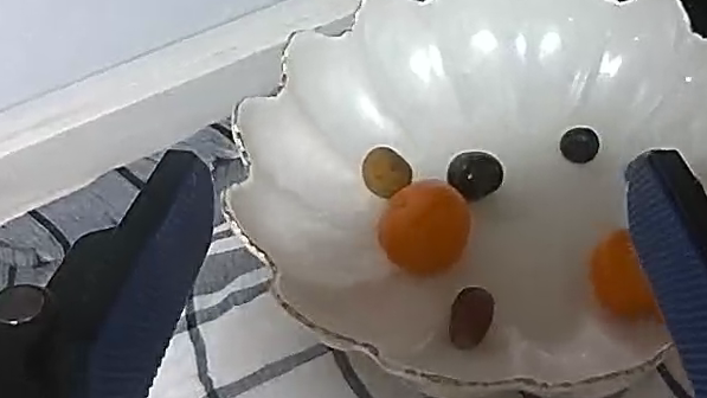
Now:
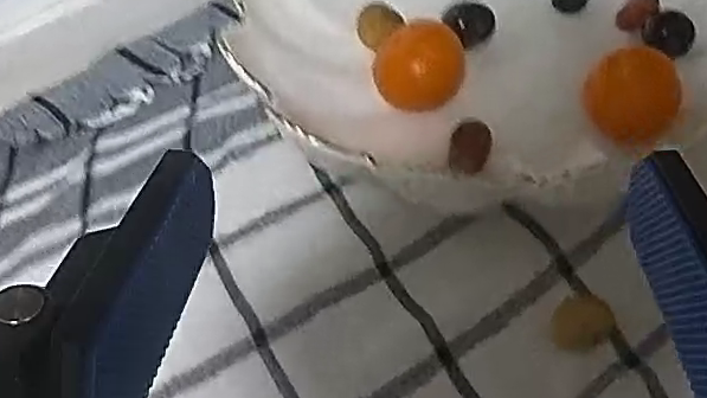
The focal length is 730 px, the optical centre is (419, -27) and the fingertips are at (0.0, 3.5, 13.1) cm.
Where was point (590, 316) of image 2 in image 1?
out of view
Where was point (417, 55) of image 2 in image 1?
[422, 219]
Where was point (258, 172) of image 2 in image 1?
[259, 320]
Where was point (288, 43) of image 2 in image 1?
[290, 190]
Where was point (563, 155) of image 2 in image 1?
[565, 332]
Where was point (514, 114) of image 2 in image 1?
[518, 282]
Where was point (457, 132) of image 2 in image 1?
[459, 299]
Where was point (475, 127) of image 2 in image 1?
[477, 294]
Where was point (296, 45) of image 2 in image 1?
[298, 193]
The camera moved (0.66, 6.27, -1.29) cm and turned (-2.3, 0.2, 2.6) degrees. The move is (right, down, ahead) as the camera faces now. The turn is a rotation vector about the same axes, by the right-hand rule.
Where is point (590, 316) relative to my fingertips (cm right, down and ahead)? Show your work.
In image 1: out of view, so can't triangulate
Depth ≈ 24.3 cm
Right of the camera ≈ 6.3 cm
Down from the camera ≈ 12.6 cm
Offset = (right, down, depth) - fingertips = (6.3, 12.6, 24.3) - (0.0, 3.5, 13.1) = (6.3, 9.1, 11.2) cm
Between the fingers? no
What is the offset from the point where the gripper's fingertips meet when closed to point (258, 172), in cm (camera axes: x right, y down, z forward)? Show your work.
In image 1: (259, 320)
Lens distortion: too large to triangulate
Depth ≈ 34.4 cm
Right of the camera ≈ -7.9 cm
Down from the camera ≈ 9.8 cm
Offset = (right, down, depth) - fingertips = (-7.9, 9.8, 34.4) - (0.0, 3.5, 13.1) = (-7.9, 6.3, 21.3) cm
Between the fingers? no
